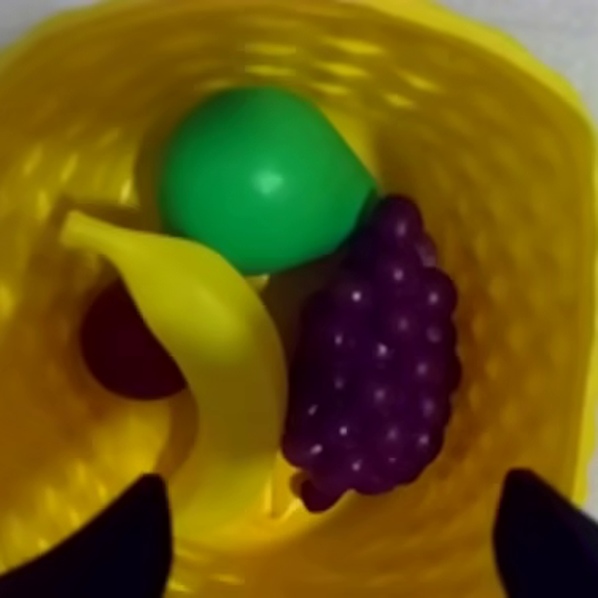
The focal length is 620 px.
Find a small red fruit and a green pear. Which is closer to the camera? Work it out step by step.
Small red fruit: pixel (121, 342), depth ≈ 21.9 cm
Green pear: pixel (255, 174), depth ≈ 19.2 cm
Comparison: 19.2 < 21.9
Closer: green pear
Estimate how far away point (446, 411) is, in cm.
22.6
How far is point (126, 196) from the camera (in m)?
0.223
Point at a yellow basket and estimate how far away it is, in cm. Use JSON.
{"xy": [536, 142], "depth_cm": 16.6}
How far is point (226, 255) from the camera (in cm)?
20.4
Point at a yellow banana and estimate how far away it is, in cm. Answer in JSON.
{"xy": [210, 342], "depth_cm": 20.0}
